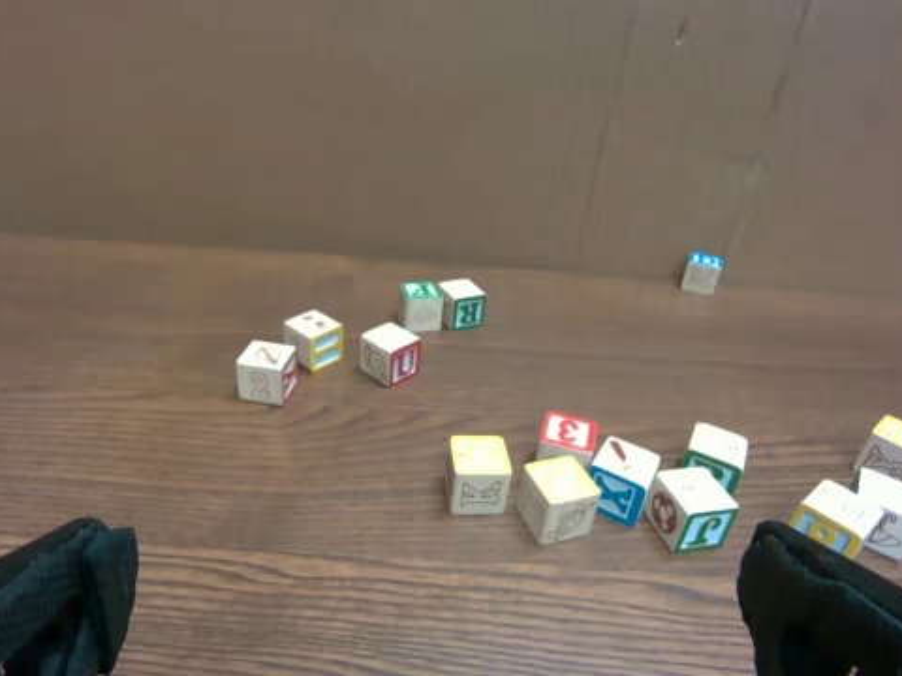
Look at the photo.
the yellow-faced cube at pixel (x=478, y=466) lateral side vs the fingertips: right
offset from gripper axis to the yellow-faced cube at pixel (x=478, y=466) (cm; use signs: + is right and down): 3.3, 12.7
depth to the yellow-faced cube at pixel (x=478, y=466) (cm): 31.7
